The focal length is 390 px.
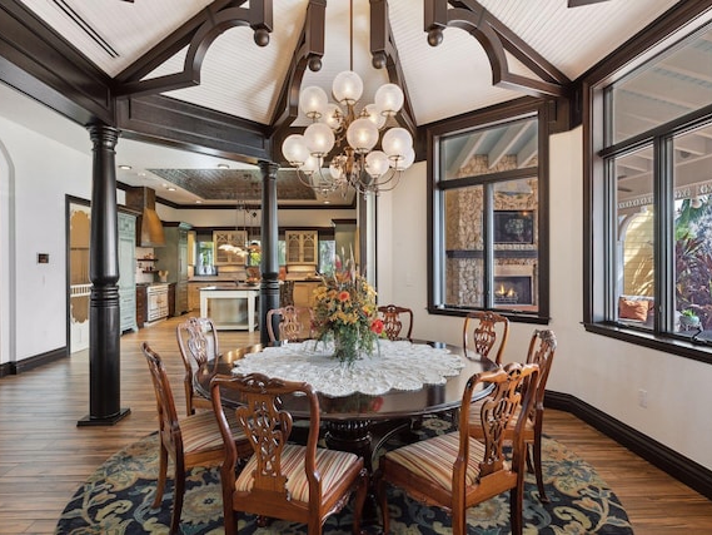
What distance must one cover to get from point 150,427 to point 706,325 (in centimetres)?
417

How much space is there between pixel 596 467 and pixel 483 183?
288 centimetres

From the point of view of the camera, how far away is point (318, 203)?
443 inches

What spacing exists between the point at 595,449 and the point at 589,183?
2.13m

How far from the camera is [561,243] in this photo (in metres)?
3.77

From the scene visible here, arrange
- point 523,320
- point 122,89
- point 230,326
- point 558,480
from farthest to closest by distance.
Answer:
1. point 230,326
2. point 523,320
3. point 122,89
4. point 558,480

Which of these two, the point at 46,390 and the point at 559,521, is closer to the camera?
the point at 559,521

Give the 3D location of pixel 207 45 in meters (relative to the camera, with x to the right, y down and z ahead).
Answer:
(-1.12, -1.67, 2.95)

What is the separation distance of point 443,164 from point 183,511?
13.8 ft

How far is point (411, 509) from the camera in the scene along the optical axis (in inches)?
85.7

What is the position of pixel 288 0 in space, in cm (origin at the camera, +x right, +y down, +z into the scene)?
(-54, -213, 314)

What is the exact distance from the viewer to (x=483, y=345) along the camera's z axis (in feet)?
10.6

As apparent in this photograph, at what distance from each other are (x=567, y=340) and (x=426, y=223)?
2.00 m

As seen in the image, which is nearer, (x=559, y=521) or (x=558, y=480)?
(x=559, y=521)

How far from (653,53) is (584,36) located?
0.49 metres

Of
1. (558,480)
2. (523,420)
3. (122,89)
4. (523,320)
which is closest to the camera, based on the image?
(523,420)

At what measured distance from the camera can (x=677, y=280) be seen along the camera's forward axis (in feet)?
9.34

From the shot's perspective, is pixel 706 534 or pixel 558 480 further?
pixel 558 480

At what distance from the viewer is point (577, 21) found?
3.01 metres

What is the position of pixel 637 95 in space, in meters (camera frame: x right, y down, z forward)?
(2.22, -1.36, 3.18)

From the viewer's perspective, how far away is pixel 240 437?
6.69 feet

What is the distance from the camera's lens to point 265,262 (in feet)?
16.0

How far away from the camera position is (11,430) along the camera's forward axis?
320cm
